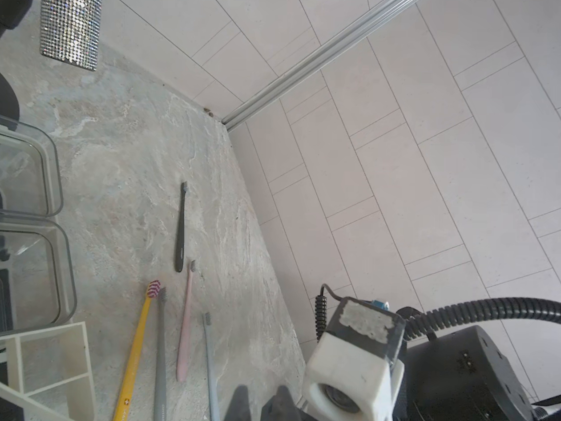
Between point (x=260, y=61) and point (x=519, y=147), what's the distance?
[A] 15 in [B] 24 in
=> [B]
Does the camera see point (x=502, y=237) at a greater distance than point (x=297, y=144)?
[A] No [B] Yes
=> [A]
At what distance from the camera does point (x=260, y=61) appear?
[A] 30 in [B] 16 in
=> [A]
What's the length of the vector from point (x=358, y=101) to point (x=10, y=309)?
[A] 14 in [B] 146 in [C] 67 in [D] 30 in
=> [D]
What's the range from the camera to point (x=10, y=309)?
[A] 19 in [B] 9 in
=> [B]
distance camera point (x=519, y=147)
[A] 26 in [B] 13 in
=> [A]
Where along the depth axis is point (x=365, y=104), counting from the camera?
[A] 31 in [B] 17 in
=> [A]
